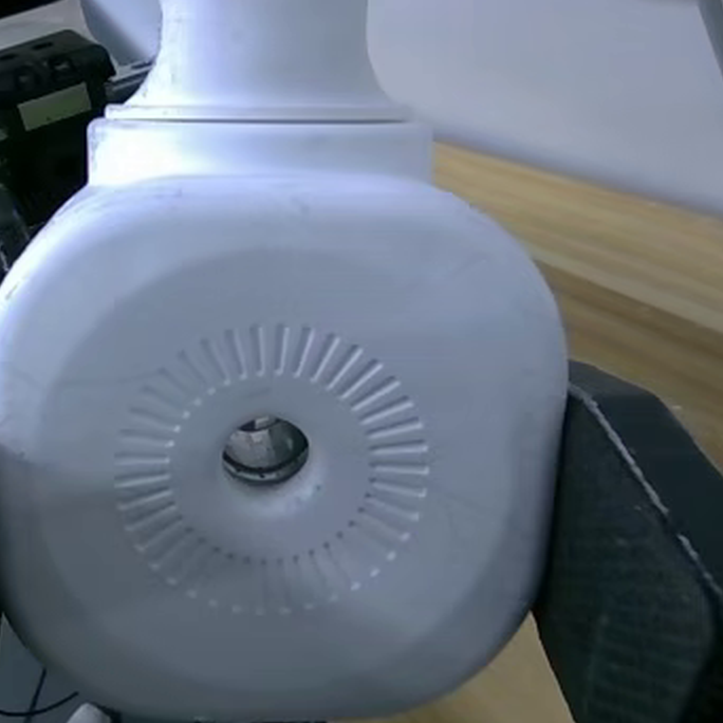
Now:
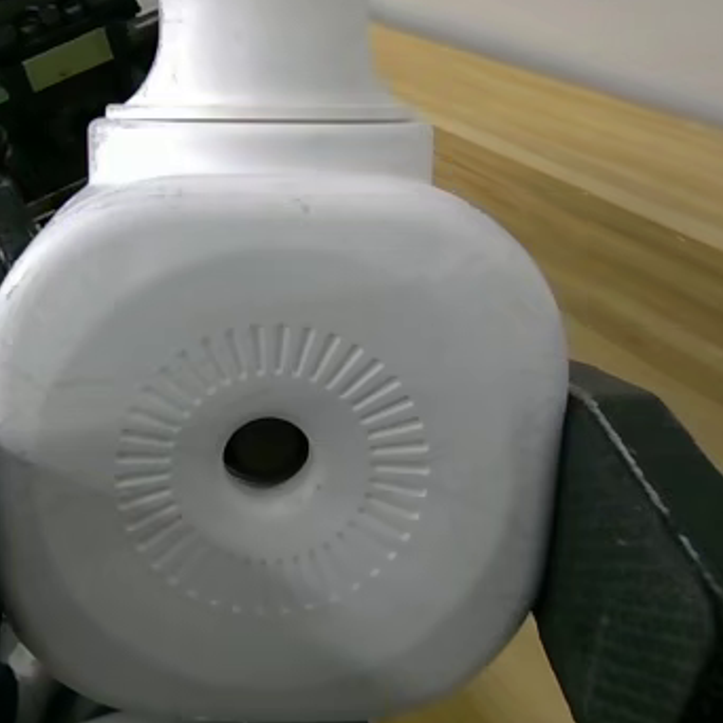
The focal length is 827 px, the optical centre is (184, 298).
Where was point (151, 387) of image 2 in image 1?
moved
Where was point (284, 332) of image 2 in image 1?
moved
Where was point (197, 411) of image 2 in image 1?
moved
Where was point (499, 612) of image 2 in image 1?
on the gripper
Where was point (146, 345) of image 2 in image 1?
moved
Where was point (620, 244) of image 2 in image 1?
[590, 316]
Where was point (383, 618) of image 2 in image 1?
moved
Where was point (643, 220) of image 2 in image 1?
[610, 293]
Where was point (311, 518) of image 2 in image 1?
moved
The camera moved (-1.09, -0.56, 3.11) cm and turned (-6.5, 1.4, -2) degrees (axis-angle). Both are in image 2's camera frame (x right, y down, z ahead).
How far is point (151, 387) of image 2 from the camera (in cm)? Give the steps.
Same point in image 1: it moved, so can't triangulate
Depth by eye ≈ 7.6 cm
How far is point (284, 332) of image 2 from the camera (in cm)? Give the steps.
Same point in image 1: it moved, so can't triangulate
Depth by eye ≈ 7.6 cm
